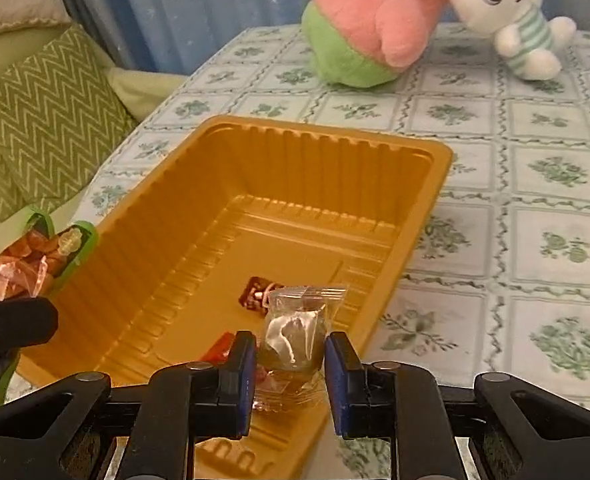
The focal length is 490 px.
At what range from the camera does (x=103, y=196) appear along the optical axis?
0.474m

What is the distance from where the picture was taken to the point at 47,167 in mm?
1094

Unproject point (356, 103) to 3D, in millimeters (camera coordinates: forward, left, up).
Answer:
(527, -67, 148)

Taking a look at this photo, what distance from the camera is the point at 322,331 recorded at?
14.5 cm

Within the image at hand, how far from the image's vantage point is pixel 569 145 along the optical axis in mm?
409

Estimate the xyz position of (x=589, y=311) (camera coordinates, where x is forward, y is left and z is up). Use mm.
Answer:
(287, -195, -48)

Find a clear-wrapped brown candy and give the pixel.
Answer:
[295, 337]

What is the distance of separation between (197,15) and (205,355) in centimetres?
107.6

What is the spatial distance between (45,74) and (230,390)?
4.056 feet

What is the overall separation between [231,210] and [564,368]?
0.963 ft

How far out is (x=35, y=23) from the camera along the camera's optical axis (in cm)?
111.5

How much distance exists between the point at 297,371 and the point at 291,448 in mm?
83

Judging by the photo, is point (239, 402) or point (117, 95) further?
point (117, 95)

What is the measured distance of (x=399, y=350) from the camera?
0.302 metres

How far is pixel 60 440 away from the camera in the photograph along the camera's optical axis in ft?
0.215

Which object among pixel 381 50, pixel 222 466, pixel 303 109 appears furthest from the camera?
pixel 303 109

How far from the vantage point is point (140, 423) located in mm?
73

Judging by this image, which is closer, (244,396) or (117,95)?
(244,396)
